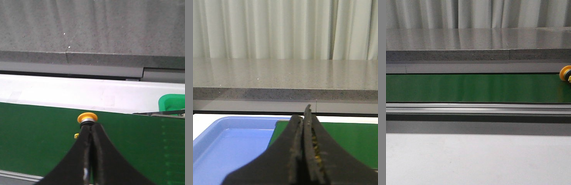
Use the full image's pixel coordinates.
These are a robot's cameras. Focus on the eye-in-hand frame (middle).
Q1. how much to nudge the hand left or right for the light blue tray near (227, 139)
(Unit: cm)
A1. 18.5cm left

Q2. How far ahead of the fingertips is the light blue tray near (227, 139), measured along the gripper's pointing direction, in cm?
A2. 30.1cm

